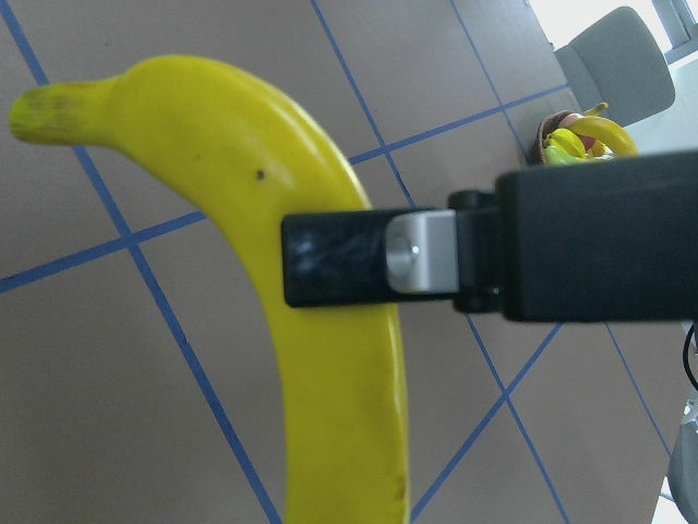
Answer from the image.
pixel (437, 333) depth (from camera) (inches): 27.0
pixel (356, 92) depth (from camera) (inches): 28.2
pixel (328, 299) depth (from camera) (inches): 5.0
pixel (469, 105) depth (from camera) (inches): 36.1
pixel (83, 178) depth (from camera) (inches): 17.3
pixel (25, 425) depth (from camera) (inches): 14.4
